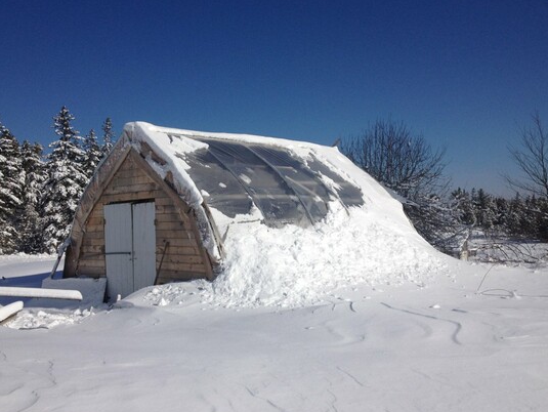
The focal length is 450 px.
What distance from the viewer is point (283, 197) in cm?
1009

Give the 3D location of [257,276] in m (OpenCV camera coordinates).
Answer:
(-0.29, 1.24, 7.89)

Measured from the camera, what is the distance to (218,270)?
8.20 meters

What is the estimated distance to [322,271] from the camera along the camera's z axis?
8.38 m

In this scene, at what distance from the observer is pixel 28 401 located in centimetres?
319

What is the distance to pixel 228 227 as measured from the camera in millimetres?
8643

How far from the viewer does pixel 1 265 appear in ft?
66.1

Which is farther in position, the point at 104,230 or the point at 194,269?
the point at 104,230

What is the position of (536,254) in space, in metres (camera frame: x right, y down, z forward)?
(8.94, 1.66, 15.23)

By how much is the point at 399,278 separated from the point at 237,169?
14.0 feet

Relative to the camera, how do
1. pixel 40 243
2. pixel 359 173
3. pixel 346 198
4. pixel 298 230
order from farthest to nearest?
pixel 40 243 > pixel 359 173 > pixel 346 198 > pixel 298 230

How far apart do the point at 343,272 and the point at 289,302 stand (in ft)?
6.12

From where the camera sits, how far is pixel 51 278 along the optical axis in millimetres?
11224

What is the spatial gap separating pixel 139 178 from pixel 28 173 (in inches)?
1318

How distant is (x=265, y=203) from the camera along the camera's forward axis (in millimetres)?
9595

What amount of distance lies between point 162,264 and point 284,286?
3.09 meters

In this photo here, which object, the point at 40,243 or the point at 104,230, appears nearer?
the point at 104,230

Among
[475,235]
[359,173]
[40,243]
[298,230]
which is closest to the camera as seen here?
[298,230]

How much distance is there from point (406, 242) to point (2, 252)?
1264 inches

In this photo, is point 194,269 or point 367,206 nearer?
point 194,269

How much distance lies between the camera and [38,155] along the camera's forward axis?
40.2 m

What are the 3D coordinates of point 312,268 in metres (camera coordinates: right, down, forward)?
(0.73, 1.16, 8.39)

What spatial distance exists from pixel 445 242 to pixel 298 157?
6757 millimetres
